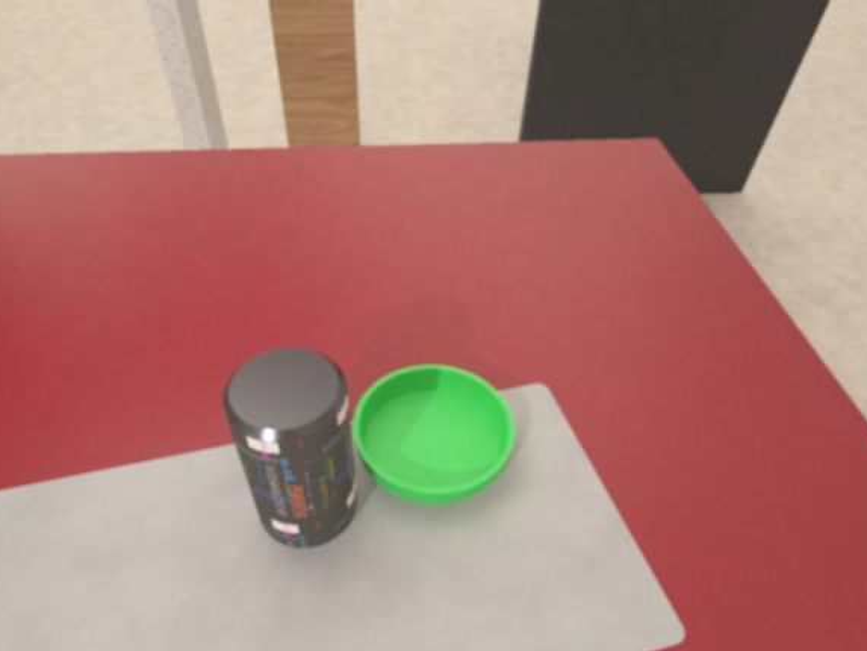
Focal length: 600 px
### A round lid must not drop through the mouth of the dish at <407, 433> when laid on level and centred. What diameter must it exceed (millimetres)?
105

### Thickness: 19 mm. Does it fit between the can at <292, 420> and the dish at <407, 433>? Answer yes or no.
no

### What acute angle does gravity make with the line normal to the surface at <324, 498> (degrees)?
90

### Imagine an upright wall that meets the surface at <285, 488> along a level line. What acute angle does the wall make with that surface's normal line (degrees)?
90

